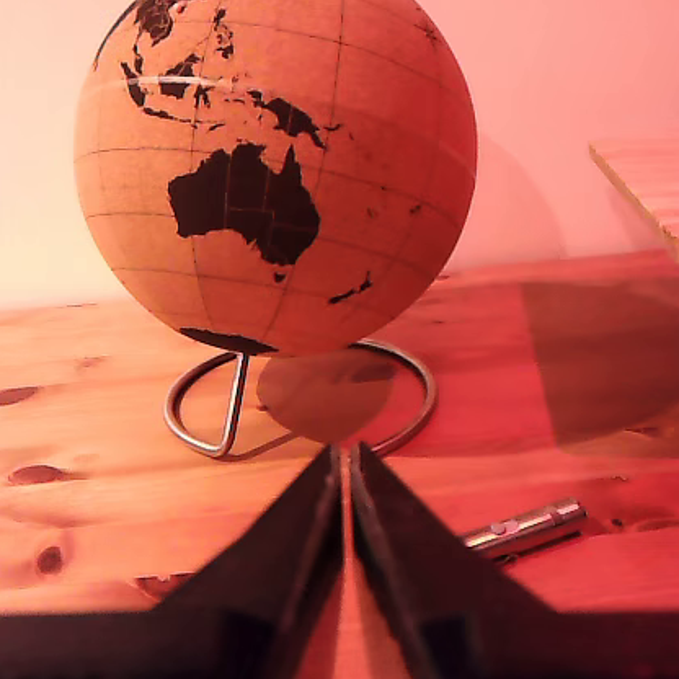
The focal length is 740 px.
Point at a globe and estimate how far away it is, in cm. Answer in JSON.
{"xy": [276, 152], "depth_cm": 36.8}
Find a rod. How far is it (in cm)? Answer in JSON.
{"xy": [528, 528], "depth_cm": 37.7}
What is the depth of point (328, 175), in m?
0.377
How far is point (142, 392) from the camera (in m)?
0.589
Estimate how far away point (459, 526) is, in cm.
40.7
